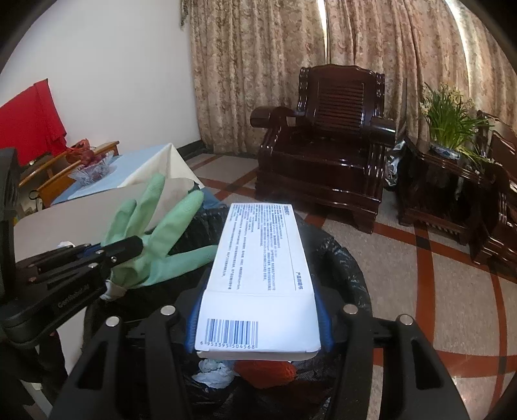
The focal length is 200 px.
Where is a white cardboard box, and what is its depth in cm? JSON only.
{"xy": [258, 258], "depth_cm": 11.1}
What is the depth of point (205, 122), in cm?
231.4
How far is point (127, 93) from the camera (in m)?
1.42
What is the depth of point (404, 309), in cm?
60.0
